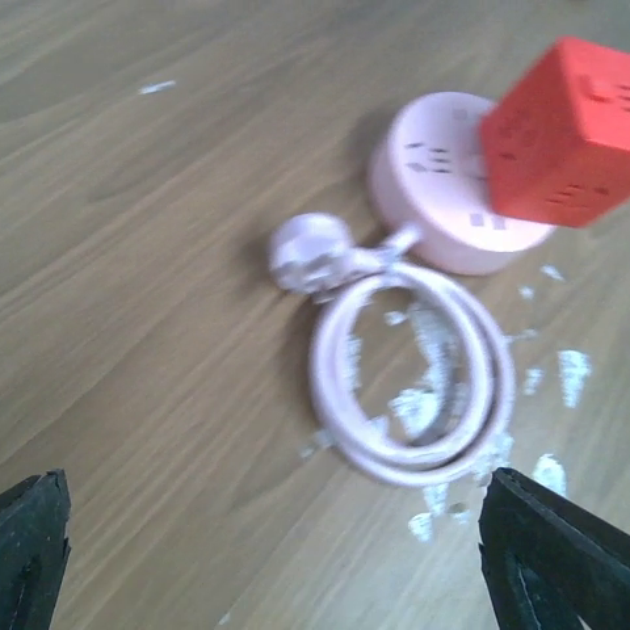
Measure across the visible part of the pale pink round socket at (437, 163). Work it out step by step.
Actual size ~ 9.8 cm
Edges: (409, 105), (491, 271)
Size in pixels = sqrt((491 - 409)**2 + (271 - 105)**2) = 185 px
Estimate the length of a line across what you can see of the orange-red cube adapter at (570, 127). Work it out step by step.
Actual size ~ 7.6 cm
Edges: (534, 67), (618, 204)
Size in pixels = sqrt((618 - 534)**2 + (204 - 67)**2) = 161 px
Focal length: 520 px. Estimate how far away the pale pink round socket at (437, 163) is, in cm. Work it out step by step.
Distance = focal length * actual size / size in pixels = 520 * 9.8 / 185 = 27.5 cm
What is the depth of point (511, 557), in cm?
8.2
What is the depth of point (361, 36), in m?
0.327
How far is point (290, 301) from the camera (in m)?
0.251
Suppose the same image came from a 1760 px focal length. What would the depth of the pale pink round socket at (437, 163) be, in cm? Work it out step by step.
Distance = focal length * actual size / size in pixels = 1760 * 9.8 / 185 = 93.2 cm
